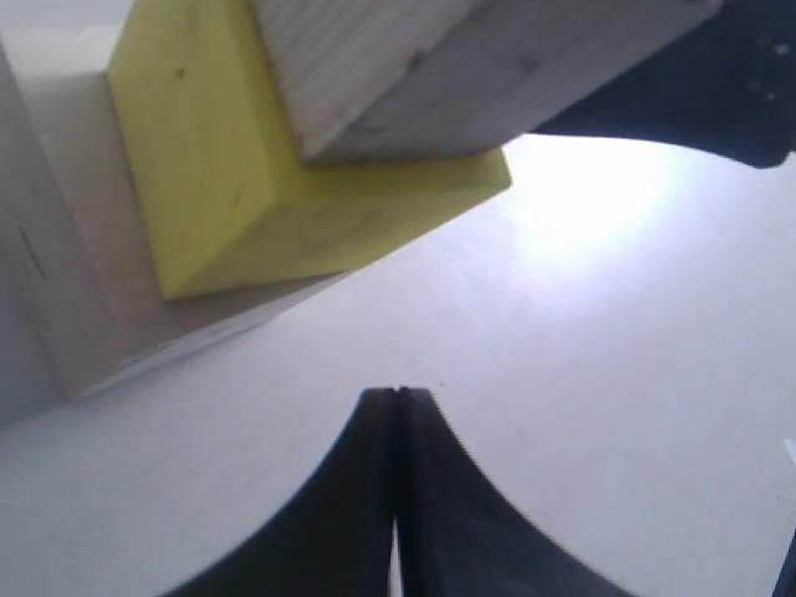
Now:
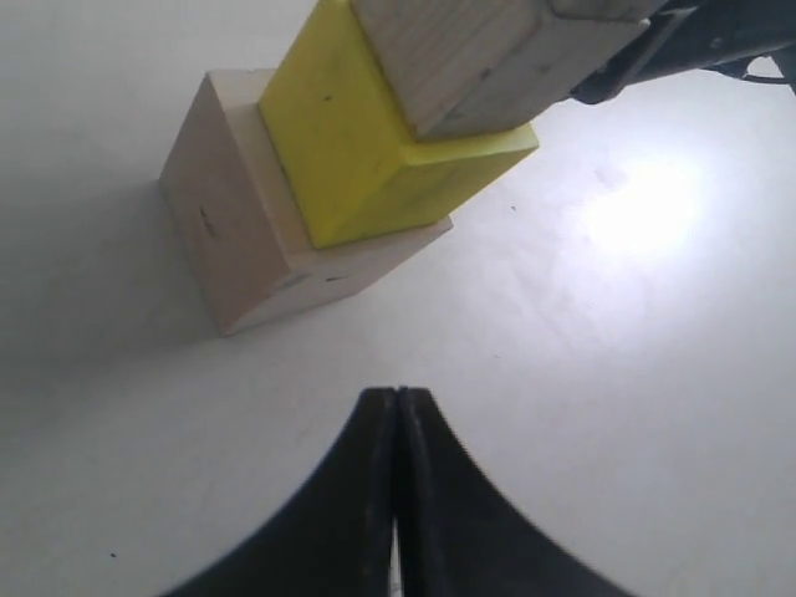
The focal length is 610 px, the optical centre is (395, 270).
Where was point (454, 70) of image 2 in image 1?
[361, 50]
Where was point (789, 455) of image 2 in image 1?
[756, 456]
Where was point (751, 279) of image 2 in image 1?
[717, 261]
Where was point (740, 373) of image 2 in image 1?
[707, 370]
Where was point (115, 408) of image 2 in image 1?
out of view
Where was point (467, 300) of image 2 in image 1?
[408, 315]
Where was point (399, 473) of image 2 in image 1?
on the gripper
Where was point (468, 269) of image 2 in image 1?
[409, 275]
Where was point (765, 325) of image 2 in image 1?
[731, 312]
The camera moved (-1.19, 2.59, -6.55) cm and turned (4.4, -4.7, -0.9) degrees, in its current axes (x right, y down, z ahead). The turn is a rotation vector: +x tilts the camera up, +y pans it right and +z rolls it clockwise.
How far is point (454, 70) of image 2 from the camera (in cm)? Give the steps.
Same point in image 1: (361, 50)
Lens distortion: small
Without the rotation = (361, 50) rotated by (-4.4, 4.7, 0.9) degrees = (414, 102)
Parallax in x = 414 - 454 = -40 px
Pixels from centre = 414 - 395 = 19 px
Depth = (focal length * move right - pixels from centre * move ahead) / parallax = (610 * (-1.19) - 19 * (-6.55)) / (-40) = (-725.9 - (-124.45)) / (-40) = -601.45 / (-40) = 15.0 cm
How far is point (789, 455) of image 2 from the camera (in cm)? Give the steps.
Same point in image 1: (756, 456)
Lens distortion: small
Without the rotation = (756, 456) rotated by (-4.4, 4.7, 0.9) degrees = (835, 527)
Parallax in y = 527 - 455 = 72 px
Pixels from centre = 527 - 270 = 257 px
Depth = (focal length * move down - pixels from centre * move ahead) / parallax = (610 * 2.59 - 257 * (-6.55)) / 72 = (1579.9 - (-1683.35)) / 72 = 3263.25 / 72 = 45.3 cm
